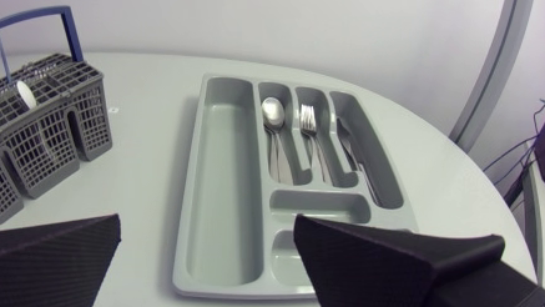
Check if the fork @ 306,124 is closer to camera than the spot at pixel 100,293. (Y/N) N.
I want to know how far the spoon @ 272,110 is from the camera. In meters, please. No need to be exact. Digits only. 0.47
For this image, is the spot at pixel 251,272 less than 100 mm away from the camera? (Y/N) N.
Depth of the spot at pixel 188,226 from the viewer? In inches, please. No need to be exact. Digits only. 10
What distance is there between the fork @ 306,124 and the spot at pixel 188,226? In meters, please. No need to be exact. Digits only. 0.29
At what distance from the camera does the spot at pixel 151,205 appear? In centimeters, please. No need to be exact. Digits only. 31
